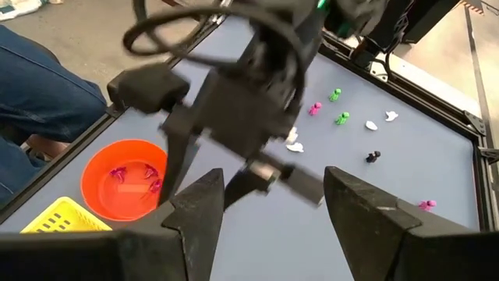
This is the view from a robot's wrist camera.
the yellow basket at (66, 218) side-to-side offset from the jaws (inches; count left as positive) ... +9.4
shift to point the gripper at the round orange plastic bowl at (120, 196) (inches; count left and down as positive) ... (+7.8, +5.9)
camera depth of the yellow basket (inches) ... 12.4
the round orange plastic bowl camera depth (inches) ... 14.5
